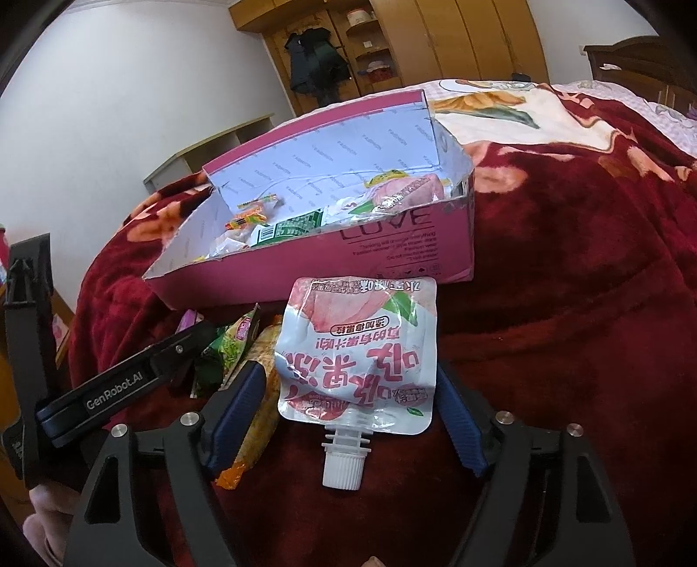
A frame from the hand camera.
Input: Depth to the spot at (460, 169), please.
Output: 16.1 centimeters.
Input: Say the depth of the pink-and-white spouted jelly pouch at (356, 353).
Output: 10.2 centimeters.
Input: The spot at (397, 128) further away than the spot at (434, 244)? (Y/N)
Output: Y.
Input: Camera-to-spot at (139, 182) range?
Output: 115.0 centimeters.
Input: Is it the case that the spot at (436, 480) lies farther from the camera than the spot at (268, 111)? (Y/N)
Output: N.
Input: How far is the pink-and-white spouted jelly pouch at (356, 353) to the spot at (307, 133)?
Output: 23.6 centimeters.
